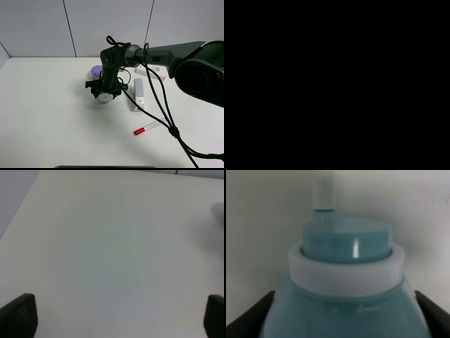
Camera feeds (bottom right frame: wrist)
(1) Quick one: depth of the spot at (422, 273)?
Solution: Around 12.7 centimetres
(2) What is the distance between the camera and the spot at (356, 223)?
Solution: Around 12.6 centimetres
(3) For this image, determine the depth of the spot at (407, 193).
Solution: Around 11.3 centimetres
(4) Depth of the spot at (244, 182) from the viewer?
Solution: Around 12.8 centimetres
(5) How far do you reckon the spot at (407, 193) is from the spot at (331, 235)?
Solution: Around 4.8 centimetres
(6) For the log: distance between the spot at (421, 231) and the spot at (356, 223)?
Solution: Around 3.7 centimetres
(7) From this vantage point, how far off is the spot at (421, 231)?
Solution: Around 12.0 centimetres
